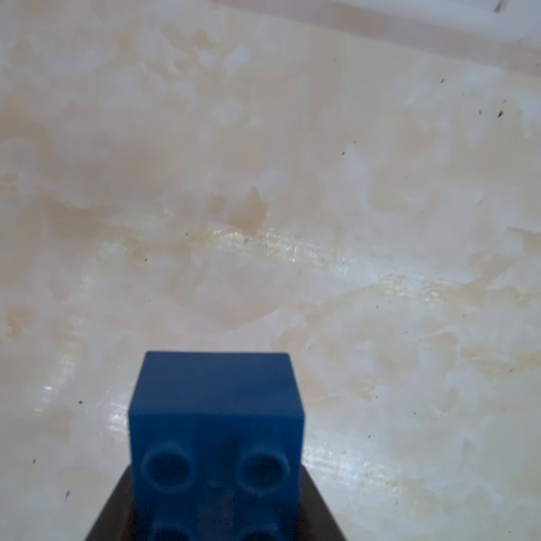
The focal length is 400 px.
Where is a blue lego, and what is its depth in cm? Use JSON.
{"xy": [216, 416], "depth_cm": 7.1}
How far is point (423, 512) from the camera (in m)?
0.200
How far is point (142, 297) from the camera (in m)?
0.183
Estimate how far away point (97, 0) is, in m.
0.172
